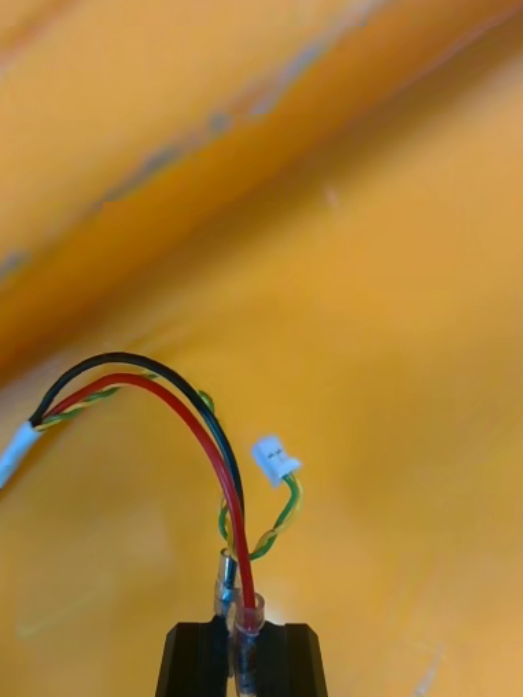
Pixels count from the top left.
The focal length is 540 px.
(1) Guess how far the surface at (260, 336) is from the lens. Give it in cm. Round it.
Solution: From where the picture was taken, the surface at (260, 336) is about 12 centimetres away.
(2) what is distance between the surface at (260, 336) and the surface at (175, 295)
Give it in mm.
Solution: As the crow flies, the surface at (260, 336) to the surface at (175, 295) is 21 millimetres.
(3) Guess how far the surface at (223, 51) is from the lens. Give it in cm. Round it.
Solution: The z-distance from the camera to the surface at (223, 51) is 11 centimetres.
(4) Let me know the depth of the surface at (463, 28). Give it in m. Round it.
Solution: The surface at (463, 28) sits 0.11 metres from the camera.
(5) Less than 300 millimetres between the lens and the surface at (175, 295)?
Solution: yes
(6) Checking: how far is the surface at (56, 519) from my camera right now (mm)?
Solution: The surface at (56, 519) is at a depth of 136 millimetres.
